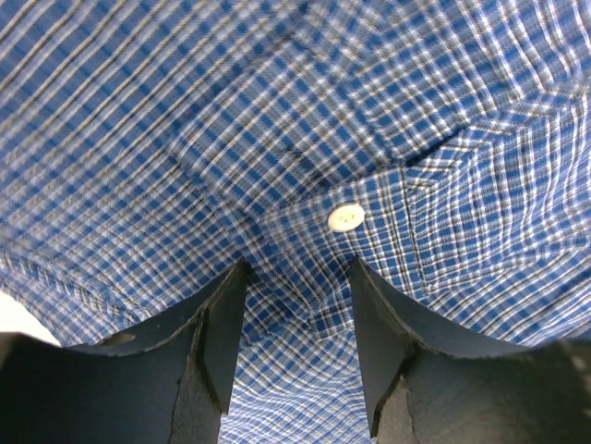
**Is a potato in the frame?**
no

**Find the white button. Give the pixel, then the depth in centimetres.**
(344, 217), 14 cm

